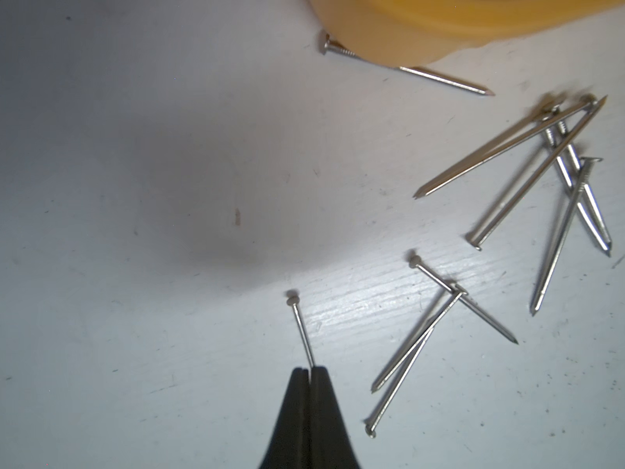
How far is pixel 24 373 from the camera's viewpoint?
0.153 meters

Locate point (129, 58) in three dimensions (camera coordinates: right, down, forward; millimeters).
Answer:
(-77, -70, 111)

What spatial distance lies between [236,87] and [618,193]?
18.0 centimetres

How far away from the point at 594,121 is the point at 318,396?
15.6 centimetres

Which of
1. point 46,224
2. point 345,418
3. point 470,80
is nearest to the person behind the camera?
point 470,80

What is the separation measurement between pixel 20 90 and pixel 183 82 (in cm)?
7.3

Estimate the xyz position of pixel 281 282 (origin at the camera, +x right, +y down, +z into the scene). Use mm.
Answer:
(-16, 23, 135)

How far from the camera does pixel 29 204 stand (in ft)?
0.419

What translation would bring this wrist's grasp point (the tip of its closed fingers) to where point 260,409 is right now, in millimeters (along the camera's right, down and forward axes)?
(-31, 46, 59)

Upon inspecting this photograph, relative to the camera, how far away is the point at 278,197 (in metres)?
0.124

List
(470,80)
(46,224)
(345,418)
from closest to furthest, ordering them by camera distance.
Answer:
1. (470,80)
2. (46,224)
3. (345,418)

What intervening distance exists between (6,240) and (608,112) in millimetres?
288

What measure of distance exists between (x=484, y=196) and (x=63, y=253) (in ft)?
0.682

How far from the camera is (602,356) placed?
143 mm

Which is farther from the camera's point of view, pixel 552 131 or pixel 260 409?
pixel 260 409

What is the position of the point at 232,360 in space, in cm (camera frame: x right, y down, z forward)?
(-4.4, 6.5, 14.7)

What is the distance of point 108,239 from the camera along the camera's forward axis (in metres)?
0.131

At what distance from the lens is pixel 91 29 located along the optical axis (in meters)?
0.108

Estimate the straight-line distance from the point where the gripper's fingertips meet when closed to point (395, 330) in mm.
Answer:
62

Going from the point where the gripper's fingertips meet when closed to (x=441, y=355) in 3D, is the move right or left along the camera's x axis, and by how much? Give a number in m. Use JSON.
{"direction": "right", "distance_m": 0.070}

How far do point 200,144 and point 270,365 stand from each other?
0.113 meters

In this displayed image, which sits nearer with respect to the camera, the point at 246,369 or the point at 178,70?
the point at 178,70

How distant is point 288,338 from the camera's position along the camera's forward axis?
14.3 cm

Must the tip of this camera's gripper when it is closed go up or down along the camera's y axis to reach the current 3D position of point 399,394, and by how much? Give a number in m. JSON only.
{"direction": "down", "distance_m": 0.037}

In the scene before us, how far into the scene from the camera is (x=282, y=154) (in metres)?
0.119

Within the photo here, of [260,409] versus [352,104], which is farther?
[260,409]

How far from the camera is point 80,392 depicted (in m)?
0.155
